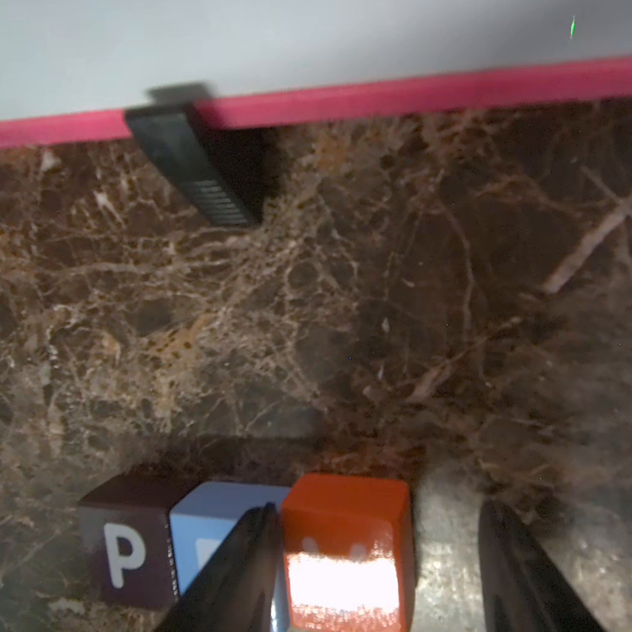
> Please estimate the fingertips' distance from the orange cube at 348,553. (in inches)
0.3 in.
